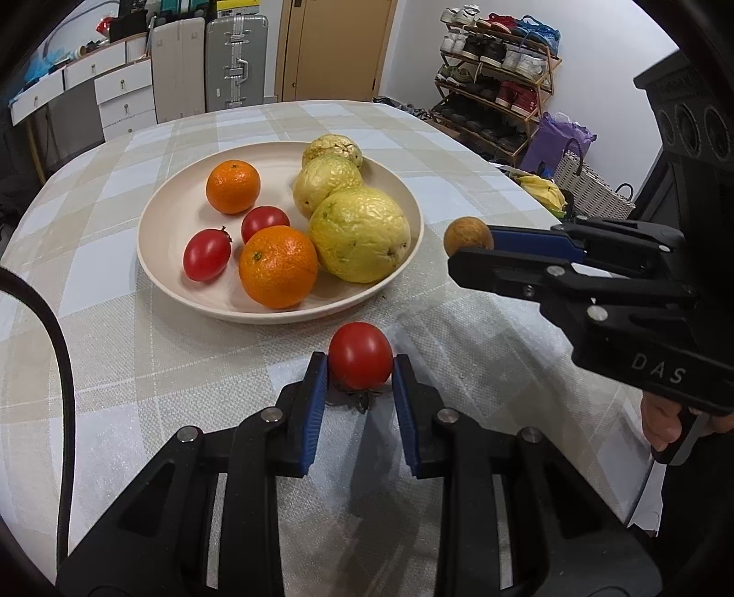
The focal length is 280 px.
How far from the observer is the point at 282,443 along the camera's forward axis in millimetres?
69

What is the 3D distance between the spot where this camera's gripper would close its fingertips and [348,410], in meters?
0.035

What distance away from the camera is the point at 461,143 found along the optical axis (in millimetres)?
1692

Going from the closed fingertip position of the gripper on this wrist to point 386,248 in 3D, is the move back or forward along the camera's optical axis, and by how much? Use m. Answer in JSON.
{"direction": "forward", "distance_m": 0.030}

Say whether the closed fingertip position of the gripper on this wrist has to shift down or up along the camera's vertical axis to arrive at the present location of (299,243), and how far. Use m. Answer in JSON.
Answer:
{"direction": "up", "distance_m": 0.060}

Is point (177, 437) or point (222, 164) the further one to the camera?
point (222, 164)

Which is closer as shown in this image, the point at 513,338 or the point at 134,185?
the point at 513,338

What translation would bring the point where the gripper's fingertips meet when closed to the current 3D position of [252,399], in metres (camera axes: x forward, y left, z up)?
(0.007, 0.058, -0.026)

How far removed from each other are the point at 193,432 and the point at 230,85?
6.569ft

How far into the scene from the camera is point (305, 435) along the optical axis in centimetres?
7.3

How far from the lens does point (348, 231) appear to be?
155mm

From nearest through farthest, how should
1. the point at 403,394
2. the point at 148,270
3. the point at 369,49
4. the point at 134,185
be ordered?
the point at 403,394 < the point at 148,270 < the point at 134,185 < the point at 369,49

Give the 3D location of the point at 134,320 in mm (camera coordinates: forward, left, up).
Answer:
(148, 156, -22)

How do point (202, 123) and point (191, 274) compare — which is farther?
point (202, 123)

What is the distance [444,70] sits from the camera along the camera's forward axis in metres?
1.465

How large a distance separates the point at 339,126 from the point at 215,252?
0.365m

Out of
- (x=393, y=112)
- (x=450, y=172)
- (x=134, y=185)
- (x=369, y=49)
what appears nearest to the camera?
(x=134, y=185)

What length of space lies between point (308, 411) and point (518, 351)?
0.174 m

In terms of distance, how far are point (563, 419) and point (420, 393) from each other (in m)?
0.159

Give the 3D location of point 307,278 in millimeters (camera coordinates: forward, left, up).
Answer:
(154, 29, 5)

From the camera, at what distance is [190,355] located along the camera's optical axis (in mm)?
144

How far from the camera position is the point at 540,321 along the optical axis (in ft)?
0.698

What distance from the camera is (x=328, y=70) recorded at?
1962 millimetres

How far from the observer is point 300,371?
0.153 meters

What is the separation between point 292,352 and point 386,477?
0.293 ft

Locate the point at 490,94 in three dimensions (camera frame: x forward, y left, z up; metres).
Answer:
(1.293, -0.808, 1.193)

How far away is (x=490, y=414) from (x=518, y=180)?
985 mm
